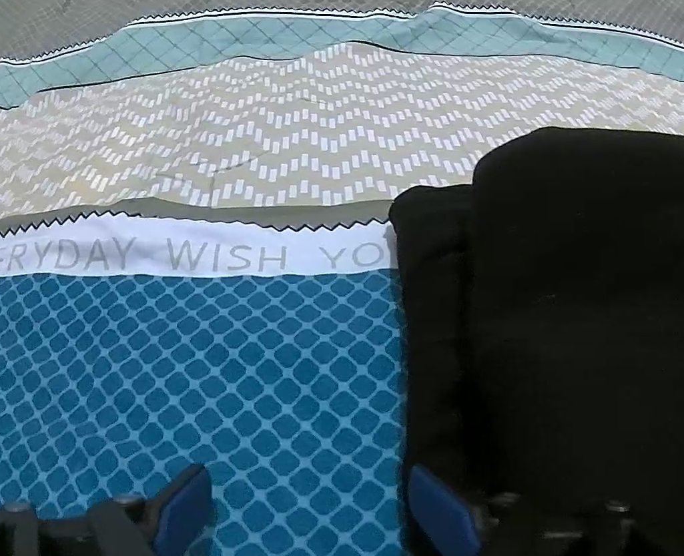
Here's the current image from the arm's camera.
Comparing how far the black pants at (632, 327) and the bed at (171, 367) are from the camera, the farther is the bed.
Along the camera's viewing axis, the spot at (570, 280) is 153 mm out.
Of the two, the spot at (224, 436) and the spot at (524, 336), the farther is the spot at (224, 436).
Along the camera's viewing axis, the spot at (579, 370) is 136 mm out.
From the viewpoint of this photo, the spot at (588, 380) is 133 mm away.
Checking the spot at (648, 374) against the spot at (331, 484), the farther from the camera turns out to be the spot at (331, 484).
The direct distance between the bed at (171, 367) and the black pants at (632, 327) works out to 182 mm.
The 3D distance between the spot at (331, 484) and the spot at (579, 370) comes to 94 mm.
